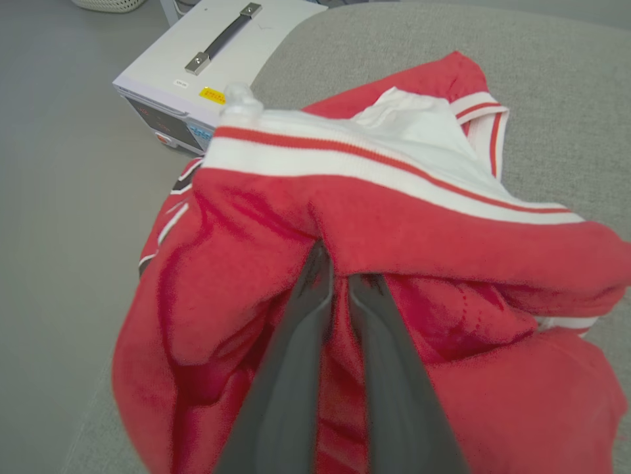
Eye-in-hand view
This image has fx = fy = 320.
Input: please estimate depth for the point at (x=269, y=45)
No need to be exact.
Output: Looks like 55 cm.
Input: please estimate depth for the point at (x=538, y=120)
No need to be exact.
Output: Looks like 19 cm.
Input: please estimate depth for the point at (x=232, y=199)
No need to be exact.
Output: Looks like 11 cm.
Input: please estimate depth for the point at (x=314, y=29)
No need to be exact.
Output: Looks like 29 cm.
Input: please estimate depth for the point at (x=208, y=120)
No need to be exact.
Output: Looks like 50 cm.
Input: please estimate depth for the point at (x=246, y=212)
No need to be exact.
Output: Looks like 11 cm.
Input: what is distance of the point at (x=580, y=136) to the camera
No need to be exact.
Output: 18 cm, roughly.
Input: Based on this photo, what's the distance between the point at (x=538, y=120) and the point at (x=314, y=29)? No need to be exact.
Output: Close to 21 cm.
